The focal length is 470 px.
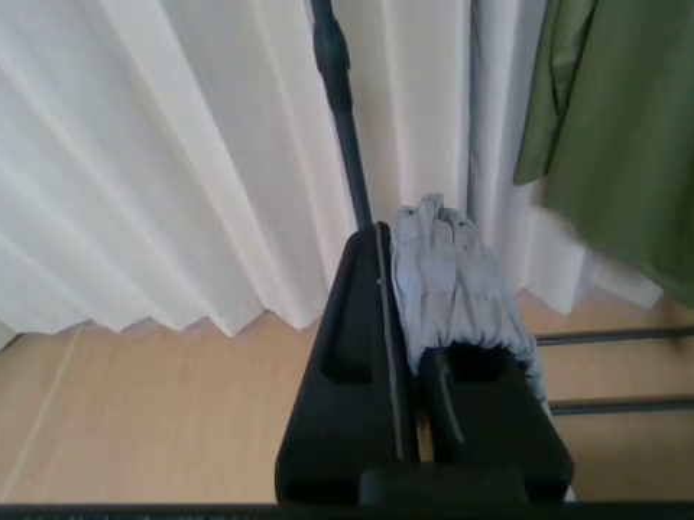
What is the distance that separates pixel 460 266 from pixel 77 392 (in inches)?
56.17

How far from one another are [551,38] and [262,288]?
2.672 ft

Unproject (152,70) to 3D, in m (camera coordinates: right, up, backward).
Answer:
(-0.285, 0.278, -0.693)

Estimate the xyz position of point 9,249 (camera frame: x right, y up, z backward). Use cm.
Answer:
(-72.6, 2.3, -102.2)

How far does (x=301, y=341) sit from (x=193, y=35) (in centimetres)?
78.8

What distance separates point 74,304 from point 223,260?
442 mm

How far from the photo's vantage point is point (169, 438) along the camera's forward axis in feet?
3.732

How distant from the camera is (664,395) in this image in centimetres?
96.2

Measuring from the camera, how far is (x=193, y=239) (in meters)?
0.988

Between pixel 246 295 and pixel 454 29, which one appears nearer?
pixel 454 29

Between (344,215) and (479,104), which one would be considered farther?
(344,215)

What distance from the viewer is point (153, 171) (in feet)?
2.774

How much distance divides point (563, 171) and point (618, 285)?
1.558 feet

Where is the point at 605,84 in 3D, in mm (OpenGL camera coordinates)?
(317, 217, -571)

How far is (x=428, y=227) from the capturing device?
0.319ft

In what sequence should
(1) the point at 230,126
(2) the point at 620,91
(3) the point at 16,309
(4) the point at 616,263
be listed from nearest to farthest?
(2) the point at 620,91
(1) the point at 230,126
(4) the point at 616,263
(3) the point at 16,309

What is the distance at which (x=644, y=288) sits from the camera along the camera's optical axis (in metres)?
0.997

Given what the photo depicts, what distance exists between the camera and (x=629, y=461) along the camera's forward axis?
2.944 ft

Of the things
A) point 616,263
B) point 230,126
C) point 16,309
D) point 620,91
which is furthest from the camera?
point 16,309

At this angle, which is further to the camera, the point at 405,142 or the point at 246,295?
the point at 246,295

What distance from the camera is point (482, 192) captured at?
805 mm

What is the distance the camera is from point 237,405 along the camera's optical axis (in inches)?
45.32

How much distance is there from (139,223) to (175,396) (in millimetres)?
505
